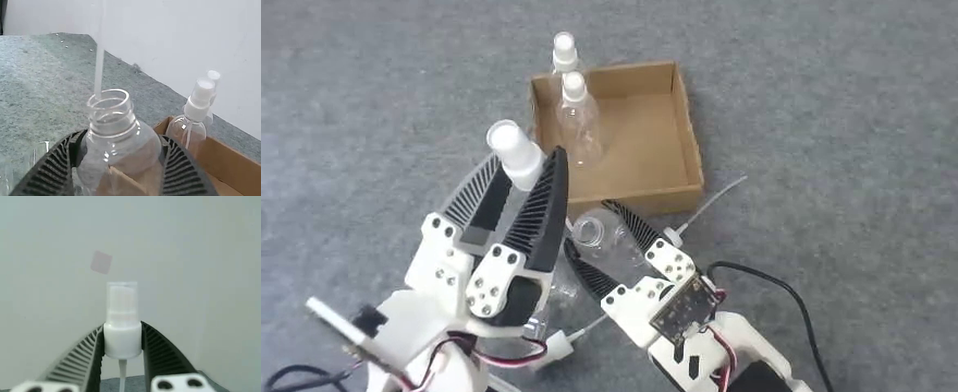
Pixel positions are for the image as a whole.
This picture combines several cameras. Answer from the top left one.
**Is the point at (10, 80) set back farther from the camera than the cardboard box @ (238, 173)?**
yes

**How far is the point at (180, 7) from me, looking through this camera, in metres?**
0.521 m

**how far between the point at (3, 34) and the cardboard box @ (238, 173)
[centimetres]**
134.1 cm

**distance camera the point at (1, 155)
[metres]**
0.279 m

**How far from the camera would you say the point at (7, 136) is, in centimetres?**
30.7 cm

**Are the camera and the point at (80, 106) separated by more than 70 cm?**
no

